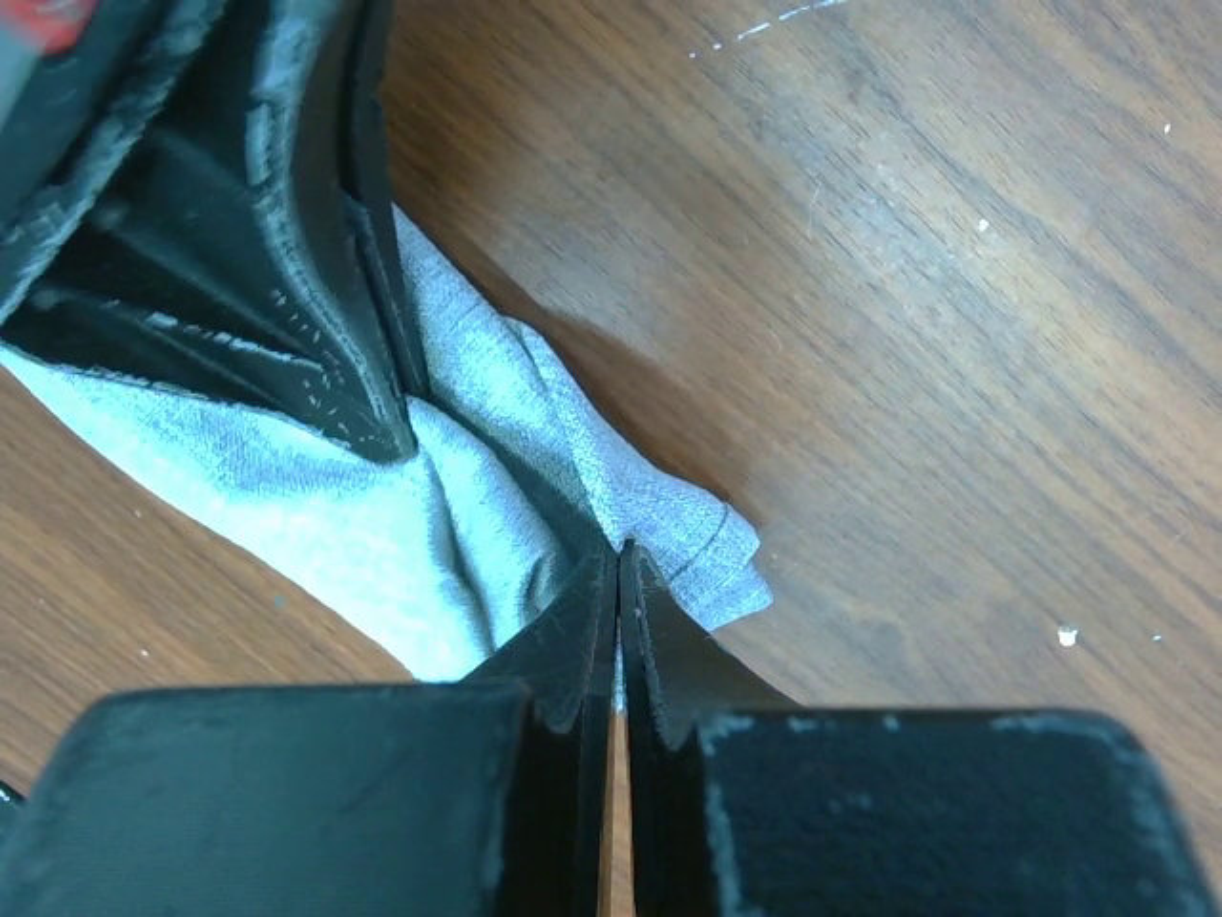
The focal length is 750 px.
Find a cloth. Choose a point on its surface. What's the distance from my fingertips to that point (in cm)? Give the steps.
Where the fingertips would meet: at (619, 561), depth ~ 14.9 cm
Cloth: at (443, 549), depth ~ 17.5 cm
Forward = object depth - fingertip depth = 17.5 - 14.9 = 2.6 cm
Right of the fingertips ~ -4.1 cm
Down from the fingertips ~ 0.0 cm
Distance = sqrt(forward**2 + right**2 + down**2) = sqrt(2.6**2 + (-4.1)**2 + 0.0**2) = 4.9 cm
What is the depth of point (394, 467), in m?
0.177
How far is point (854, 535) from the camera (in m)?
0.187
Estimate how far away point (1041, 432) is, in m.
0.173
